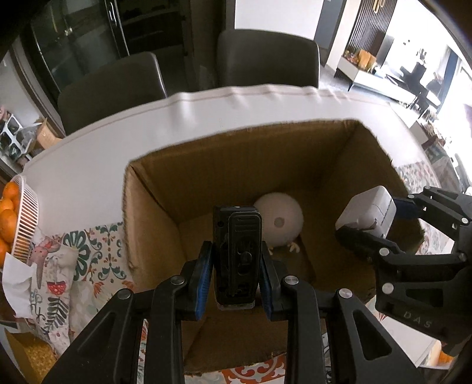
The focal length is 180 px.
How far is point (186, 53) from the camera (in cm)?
103.2
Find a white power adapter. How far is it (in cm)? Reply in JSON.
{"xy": [371, 211], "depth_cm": 9.9}
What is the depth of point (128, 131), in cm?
33.1
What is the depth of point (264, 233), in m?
0.215
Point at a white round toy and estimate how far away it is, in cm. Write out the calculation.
Pixel: (280, 212)
Edges: (274, 192), (287, 245)
Apparent span = √((287 - 274)² + (245 - 192)²) = 55 px
Real span ≈ 7.0 cm
Distance = focal length × real span / apparent span = 180 × 7.0 / 55 = 22.9 cm
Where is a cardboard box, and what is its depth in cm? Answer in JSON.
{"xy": [323, 163], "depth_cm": 21.2}
